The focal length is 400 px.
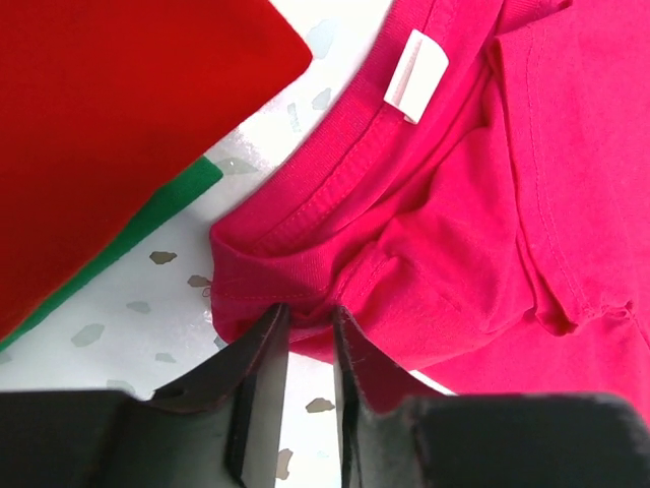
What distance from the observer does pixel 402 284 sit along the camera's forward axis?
0.514 ft

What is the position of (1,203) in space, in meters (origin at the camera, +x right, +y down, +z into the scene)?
(-0.066, -0.009, 0.078)

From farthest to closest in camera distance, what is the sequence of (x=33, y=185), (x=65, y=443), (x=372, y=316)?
(x=372, y=316)
(x=33, y=185)
(x=65, y=443)

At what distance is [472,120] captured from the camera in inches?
6.67

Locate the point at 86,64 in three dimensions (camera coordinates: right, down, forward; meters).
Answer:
(-0.050, -0.037, 0.080)

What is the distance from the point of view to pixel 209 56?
9.0cm

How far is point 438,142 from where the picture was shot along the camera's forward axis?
0.552 ft

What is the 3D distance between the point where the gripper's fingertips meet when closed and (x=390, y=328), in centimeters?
3.4

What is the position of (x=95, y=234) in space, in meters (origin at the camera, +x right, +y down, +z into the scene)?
(-0.054, -0.003, 0.090)

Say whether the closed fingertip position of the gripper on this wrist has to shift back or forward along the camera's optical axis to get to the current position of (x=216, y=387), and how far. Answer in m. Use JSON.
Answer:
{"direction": "back", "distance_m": 0.073}

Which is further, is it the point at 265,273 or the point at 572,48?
the point at 572,48

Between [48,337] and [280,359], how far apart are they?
3.84 inches

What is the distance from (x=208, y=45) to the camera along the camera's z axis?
89 millimetres

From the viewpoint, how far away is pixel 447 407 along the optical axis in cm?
3.3

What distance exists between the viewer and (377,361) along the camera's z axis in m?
0.090

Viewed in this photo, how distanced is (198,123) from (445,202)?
10.8 cm

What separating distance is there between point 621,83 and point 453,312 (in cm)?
15.3

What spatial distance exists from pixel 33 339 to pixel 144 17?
11.4 centimetres

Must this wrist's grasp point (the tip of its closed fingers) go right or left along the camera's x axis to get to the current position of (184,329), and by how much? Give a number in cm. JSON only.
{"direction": "left", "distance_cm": 4.9}

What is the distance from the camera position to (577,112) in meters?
0.187

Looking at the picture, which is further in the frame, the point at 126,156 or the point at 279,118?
the point at 279,118

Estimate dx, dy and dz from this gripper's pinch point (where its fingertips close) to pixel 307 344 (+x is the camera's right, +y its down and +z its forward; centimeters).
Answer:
(0.0, 0.9, -1.3)

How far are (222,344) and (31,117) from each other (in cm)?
10.8

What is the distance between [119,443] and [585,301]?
0.231 metres

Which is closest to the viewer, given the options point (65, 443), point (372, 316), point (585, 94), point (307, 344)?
point (65, 443)

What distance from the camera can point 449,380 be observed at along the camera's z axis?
0.702 ft
